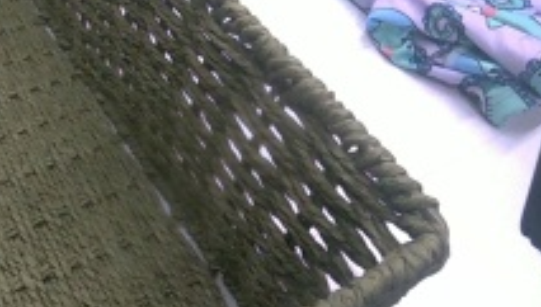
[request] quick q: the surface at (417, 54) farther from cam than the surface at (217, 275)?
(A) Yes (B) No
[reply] A
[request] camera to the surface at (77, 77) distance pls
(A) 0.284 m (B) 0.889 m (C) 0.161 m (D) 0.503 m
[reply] A
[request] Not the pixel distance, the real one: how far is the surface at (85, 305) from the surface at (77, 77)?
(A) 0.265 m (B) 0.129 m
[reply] B
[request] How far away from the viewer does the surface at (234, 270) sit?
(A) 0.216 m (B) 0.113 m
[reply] A
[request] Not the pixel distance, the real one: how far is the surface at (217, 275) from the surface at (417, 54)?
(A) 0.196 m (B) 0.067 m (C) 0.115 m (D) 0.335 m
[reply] A
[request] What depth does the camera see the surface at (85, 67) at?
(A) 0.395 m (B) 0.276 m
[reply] B
